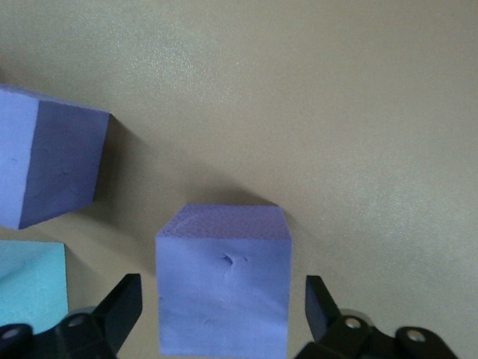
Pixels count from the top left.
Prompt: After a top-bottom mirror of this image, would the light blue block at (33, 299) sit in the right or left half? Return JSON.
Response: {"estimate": "left"}

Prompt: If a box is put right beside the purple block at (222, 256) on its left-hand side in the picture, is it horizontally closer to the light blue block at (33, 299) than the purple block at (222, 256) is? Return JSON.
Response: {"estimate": "yes"}

